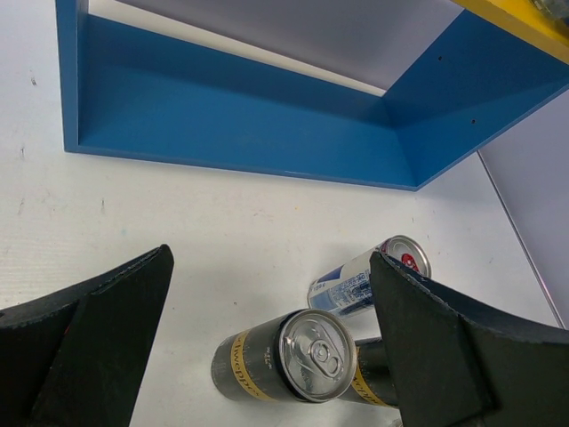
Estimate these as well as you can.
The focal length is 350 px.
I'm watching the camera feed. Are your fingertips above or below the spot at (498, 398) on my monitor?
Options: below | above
above
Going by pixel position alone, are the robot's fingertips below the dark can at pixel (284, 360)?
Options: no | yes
no
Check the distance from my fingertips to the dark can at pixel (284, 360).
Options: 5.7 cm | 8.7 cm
8.7 cm
